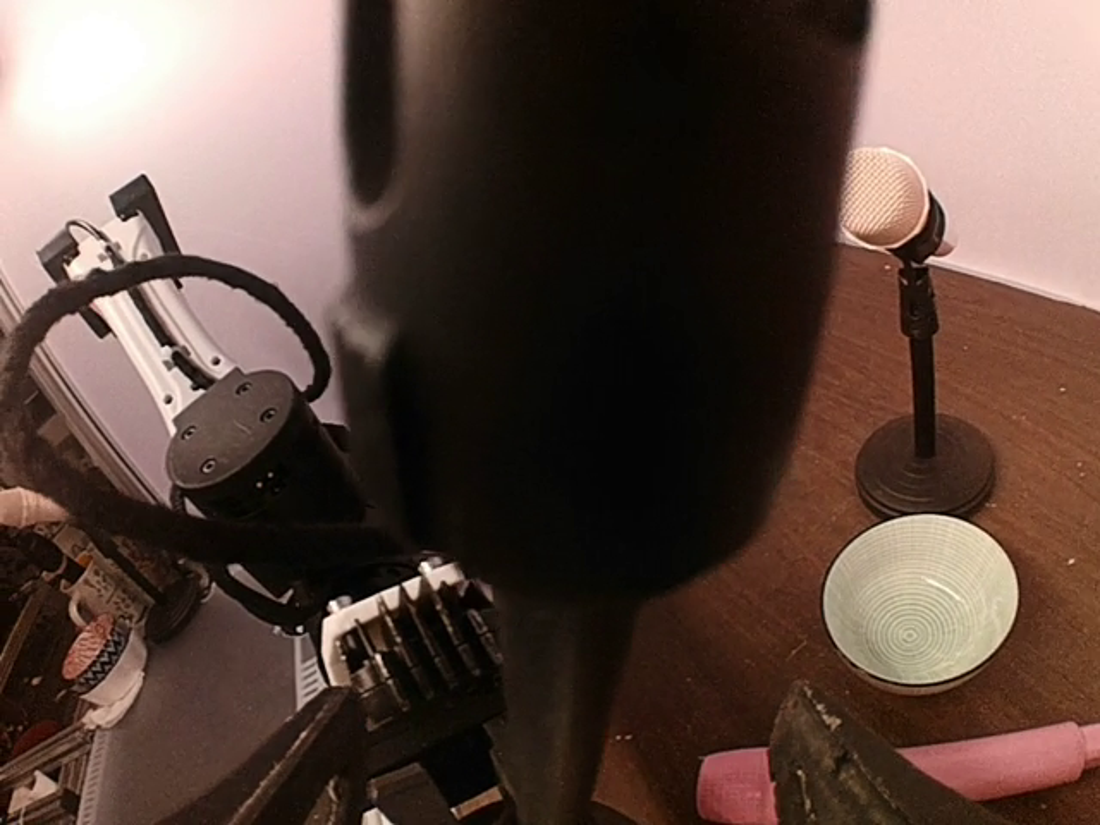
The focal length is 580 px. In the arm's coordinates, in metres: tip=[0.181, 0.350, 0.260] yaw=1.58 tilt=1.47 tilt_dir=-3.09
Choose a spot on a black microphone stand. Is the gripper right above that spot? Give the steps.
Black microphone stand: pixel (925, 463)
Where the gripper would land: below the image
Gap right in the image ≈ 0.192 m
Gap up in the image ≈ 0.244 m
Image right, in the arm's axes = (cos(yaw), sin(yaw)) = (cos(1.58), sin(1.58)) = (-0.009, 1.000)
Image up, in the arm's axes = (-sin(yaw), cos(yaw)) = (-1.000, -0.009)
Move = gap right * image right + gap up * image up = 0.192 * (-0.009, 1.000) + 0.244 * (-1.000, -0.009) = (-0.246, 0.190) m
New position = tip + move = (0.181, 0.350) + (-0.246, 0.190) = (-0.065, 0.540) m
Length of the move = sqrt((-0.246)^2 + 0.190^2) = 0.311 m
Lined up (within 0.02 m)? 0.311 >= 0.02, so no
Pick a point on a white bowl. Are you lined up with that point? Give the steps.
White bowl: pixel (922, 592)
Where the gripper would land: below the image
Gap right in the image ≈ 0.137 m
Gap up in the image ≈ 0.143 m
Image right, in the arm's axes = (cos(yaw), sin(yaw)) = (cos(1.58), sin(1.58)) = (-0.009, 1.000)
Image up, in the arm's axes = (-sin(yaw), cos(yaw)) = (-1.000, -0.009)
Move = gap right * image right + gap up * image up = 0.137 * (-0.009, 1.000) + 0.143 * (-1.000, -0.009) = (-0.144, 0.136) m
New position = tip + move = (0.181, 0.350) + (-0.144, 0.136) = (0.037, 0.486) m
Length of the move = sqrt((-0.144)^2 + 0.136^2) = 0.198 m
Lined up (within 0.02 m)? 0.198 >= 0.02, so no
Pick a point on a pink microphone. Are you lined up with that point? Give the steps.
Pink microphone: pixel (1002, 765)
Where the gripper would land: below the image
Gap right in the image ≈ 0.133 m
Gap up in the image ≈ 0.024 m
Image right, in the arm's axes = (cos(yaw), sin(yaw)) = (cos(1.58), sin(1.58)) = (-0.009, 1.000)
Image up, in the arm's axes = (-sin(yaw), cos(yaw)) = (-1.000, -0.009)
Move = gap right * image right + gap up * image up = 0.133 * (-0.009, 1.000) + 0.024 * (-1.000, -0.009) = (-0.025, 0.133) m
New position = tip + move = (0.181, 0.350) + (-0.025, 0.133) = (0.156, 0.483) m
Length of the move = sqrt((-0.025)^2 + 0.133^2) = 0.135 m
Lined up (within 0.02 m)? 0.135 >= 0.02, so no
